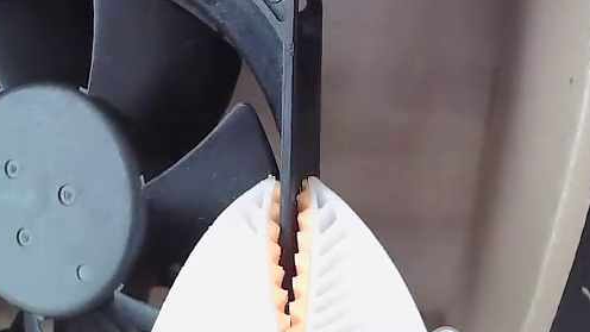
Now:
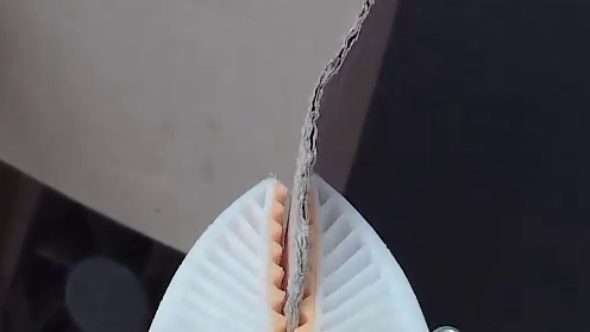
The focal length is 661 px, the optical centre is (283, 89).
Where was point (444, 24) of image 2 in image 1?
out of view
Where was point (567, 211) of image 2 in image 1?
out of view
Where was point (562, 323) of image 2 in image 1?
out of view
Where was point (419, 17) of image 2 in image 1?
out of view
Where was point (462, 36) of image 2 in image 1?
out of view
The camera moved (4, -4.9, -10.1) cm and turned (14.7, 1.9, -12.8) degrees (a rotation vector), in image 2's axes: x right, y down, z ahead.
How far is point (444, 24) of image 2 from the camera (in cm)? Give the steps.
In image 1: out of view, so can't triangulate
Depth ≈ 27.9 cm
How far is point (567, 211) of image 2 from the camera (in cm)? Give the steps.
In image 1: out of view, so can't triangulate
Depth ≈ 26.0 cm
